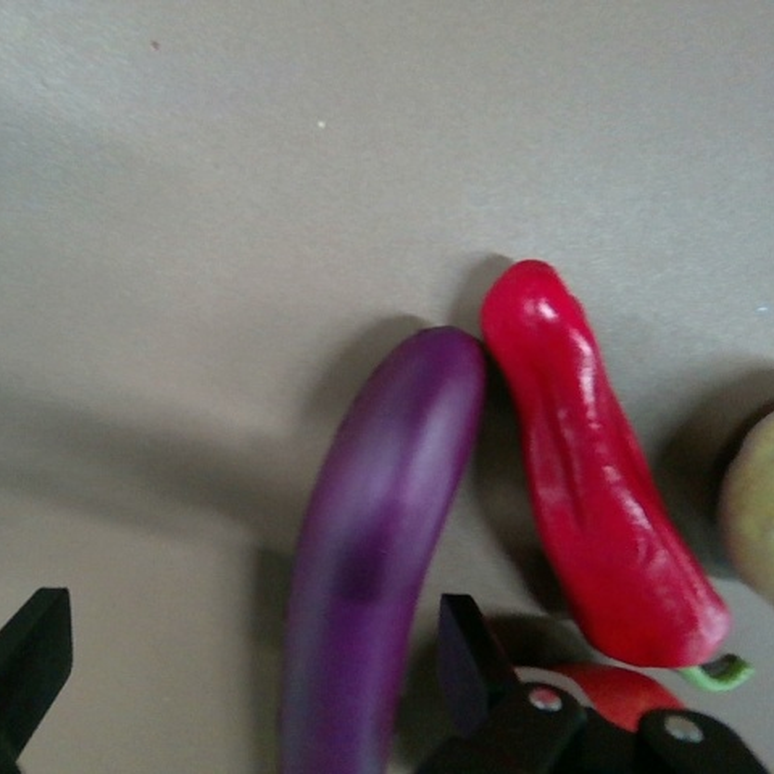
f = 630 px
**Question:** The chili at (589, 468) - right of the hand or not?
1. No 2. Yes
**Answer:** 2

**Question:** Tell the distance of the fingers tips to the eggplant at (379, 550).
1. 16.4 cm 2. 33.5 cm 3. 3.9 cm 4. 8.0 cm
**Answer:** 3

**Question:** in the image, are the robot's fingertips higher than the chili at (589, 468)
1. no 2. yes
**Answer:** 1

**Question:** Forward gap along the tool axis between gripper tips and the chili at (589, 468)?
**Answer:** 1.3 cm

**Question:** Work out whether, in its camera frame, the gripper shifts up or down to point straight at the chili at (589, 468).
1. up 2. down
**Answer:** 1

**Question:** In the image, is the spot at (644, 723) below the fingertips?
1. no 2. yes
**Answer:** 2

